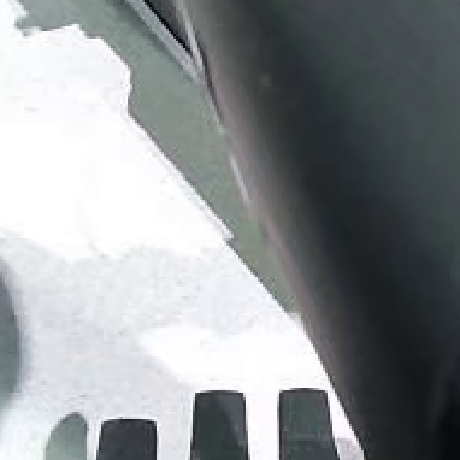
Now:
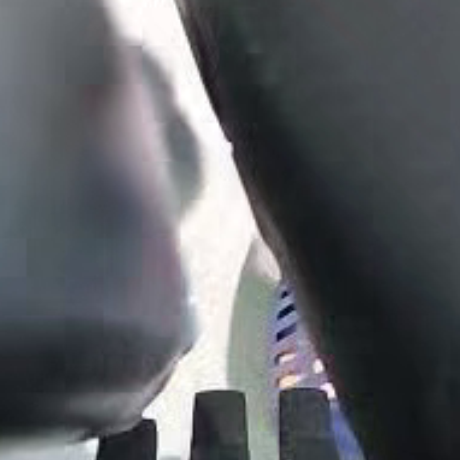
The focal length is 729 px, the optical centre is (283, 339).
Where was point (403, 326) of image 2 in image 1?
on the gripper
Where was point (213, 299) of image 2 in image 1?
out of view
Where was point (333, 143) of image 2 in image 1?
on the gripper
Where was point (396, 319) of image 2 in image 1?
on the gripper
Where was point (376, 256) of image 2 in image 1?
on the gripper
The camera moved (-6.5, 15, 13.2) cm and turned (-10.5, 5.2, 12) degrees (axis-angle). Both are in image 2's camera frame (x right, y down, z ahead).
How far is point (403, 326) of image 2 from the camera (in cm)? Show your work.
In image 1: it moves with the camera, so can't triangulate
Estimated depth ≈ 5.8 cm
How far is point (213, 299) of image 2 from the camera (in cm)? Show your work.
In image 1: out of view, so can't triangulate
Estimated depth ≈ 48.6 cm
